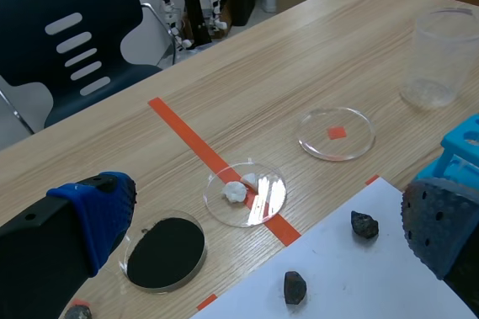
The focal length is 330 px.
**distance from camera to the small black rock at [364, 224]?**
It's about 0.298 m away.

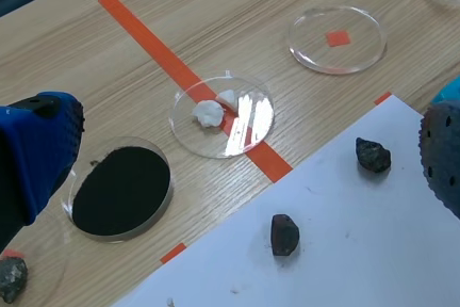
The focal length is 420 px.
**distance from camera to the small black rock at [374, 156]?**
It's about 0.297 m away.

